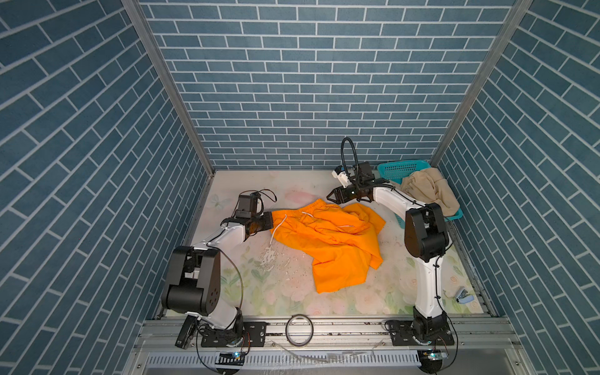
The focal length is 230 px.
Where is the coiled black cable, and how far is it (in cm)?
(307, 341), 73.3 cm
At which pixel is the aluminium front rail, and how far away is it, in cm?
(327, 347), 73.4 cm
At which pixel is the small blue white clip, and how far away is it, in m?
(463, 297), 0.810 m
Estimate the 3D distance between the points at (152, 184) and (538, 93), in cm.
126.9
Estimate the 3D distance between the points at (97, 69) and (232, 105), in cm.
44.9
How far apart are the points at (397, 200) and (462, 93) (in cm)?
65.0
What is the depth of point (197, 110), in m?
1.016
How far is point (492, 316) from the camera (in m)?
0.828
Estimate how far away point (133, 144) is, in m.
0.736
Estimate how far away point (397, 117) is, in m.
1.033
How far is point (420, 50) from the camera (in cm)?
83.2
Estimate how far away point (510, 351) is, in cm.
73.3
